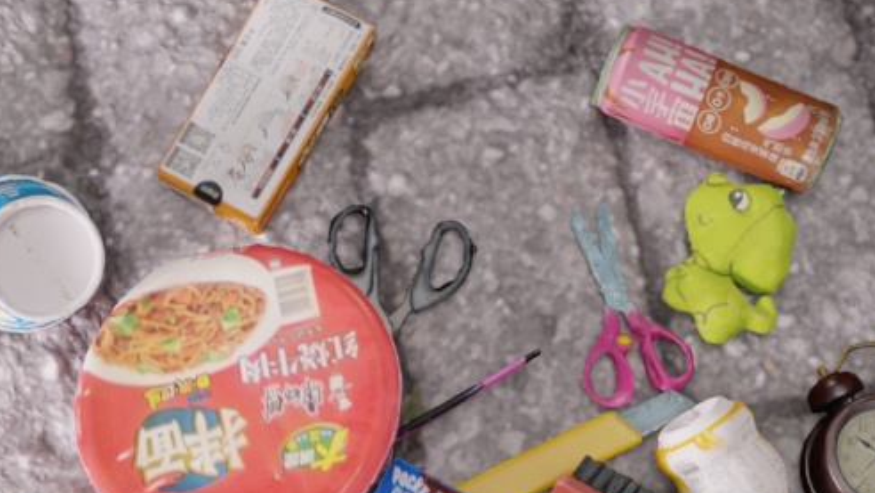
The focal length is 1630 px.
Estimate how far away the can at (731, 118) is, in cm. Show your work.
Edges: (605, 62), (830, 155)
Physical span across the view ≈ 15.0 cm
Span in pixels = √((830 − 605)² + (155 − 62)²) = 243 px
Depth = focal length × physical span ÷ span in pixels = 1630 × 15.0 ÷ 243 = 100.6 cm
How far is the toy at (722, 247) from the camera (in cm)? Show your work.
Edges: (748, 183), (709, 344)
Physical span across the view ≈ 10.2 cm
Span in pixels = √((748 − 709)² + (344 − 183)²) = 166 px
Depth = focal length × physical span ÷ span in pixels = 1630 × 10.2 ÷ 166 = 100.2 cm
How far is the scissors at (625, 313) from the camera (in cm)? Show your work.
Edges: (603, 205), (617, 408)
Physical span across the view ≈ 12.6 cm
Span in pixels = √((617 − 603)² + (408 − 205)²) = 203 px
Depth = focal length × physical span ÷ span in pixels = 1630 × 12.6 ÷ 203 = 101.2 cm
